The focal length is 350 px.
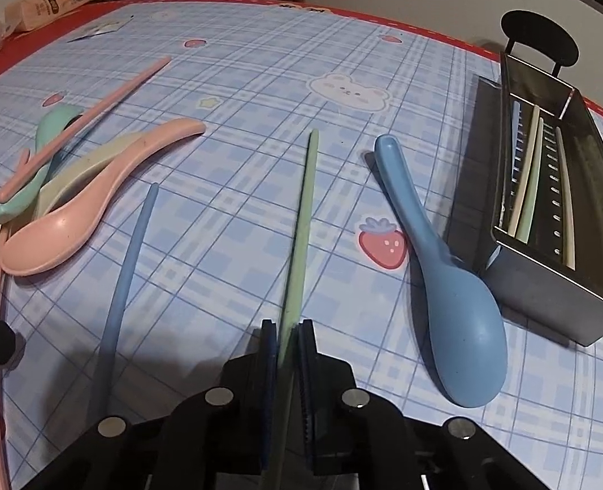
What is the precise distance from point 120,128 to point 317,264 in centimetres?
17.7

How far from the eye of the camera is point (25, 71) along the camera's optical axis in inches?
12.34

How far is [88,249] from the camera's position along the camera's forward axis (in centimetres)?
15.3

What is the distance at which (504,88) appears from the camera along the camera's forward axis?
208mm

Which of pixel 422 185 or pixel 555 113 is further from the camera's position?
pixel 555 113

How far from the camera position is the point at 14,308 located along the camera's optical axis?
0.418 ft

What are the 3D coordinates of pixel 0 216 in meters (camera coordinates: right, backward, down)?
(-0.150, -0.125, -0.014)

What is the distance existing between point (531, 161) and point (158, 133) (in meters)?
0.258

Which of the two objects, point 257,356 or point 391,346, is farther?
point 391,346

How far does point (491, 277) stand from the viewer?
0.445ft

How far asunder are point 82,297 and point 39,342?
0.103 feet

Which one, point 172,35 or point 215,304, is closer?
point 215,304

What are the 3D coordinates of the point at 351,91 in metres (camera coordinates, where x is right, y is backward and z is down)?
(0.041, -0.258, -0.123)

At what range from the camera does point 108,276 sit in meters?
0.144

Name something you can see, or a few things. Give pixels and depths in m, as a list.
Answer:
- metal tray (568, 307): 0.120 m
- pink spoon (71, 226): 0.145 m
- green chopstick (302, 209): 0.174 m
- blue chopstick (127, 272): 0.146 m

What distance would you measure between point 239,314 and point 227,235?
0.042 m

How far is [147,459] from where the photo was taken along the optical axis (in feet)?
0.209

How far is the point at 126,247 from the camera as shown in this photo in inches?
6.09
